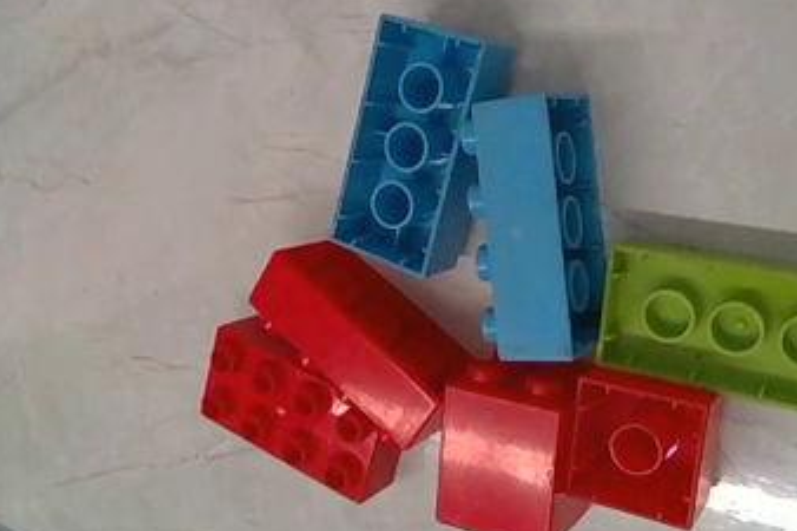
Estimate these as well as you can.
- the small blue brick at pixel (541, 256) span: 6.3 cm
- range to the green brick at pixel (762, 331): 21.3 cm
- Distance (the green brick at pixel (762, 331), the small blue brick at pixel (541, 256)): 5.4 cm
